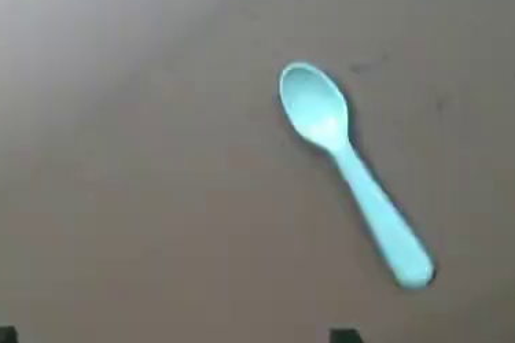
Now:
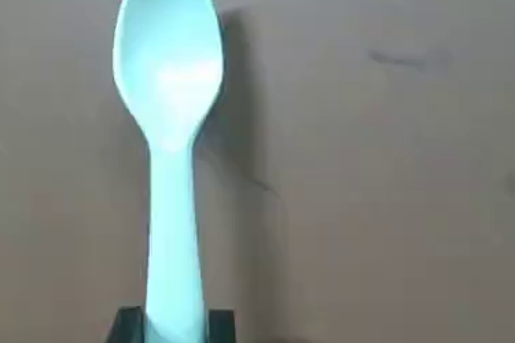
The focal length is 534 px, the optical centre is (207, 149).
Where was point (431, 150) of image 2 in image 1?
[399, 113]
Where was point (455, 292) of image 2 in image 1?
[433, 177]
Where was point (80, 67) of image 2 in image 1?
[192, 132]
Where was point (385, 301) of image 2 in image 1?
[402, 193]
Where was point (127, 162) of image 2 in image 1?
[239, 174]
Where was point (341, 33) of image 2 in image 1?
[335, 71]
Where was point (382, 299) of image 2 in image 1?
[400, 193]
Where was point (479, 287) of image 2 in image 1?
[443, 170]
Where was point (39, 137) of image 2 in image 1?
[179, 179]
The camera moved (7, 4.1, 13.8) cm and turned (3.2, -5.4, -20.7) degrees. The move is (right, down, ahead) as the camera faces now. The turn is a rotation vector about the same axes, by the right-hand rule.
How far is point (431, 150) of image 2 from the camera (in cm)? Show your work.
Same point in image 1: (399, 113)
Lens distortion: small
Without the rotation = (399, 113) rotated by (-3.2, 5.4, 20.7) degrees = (452, 224)
Disparity in y = 224 - 150 = 74 px
Pixels from centre = 224 - 149 = 75 px
Depth = (focal length * move down - pixels from centre * move ahead) / disparity = (534 * 4.1 - 75 * 13.8) / 74 = (2189.4 - 1035) / 74 = 1154.4 / 74 = 15.6 cm
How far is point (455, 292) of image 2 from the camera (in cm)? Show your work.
Same point in image 1: (433, 177)
Lens distortion: small
Without the rotation = (433, 177) rotated by (-3.2, 5.4, 20.7) degrees = (464, 300)
Disparity in x = 464 - 455 = 9 px, too small to triangulate
Depth ≈ 15.6 cm
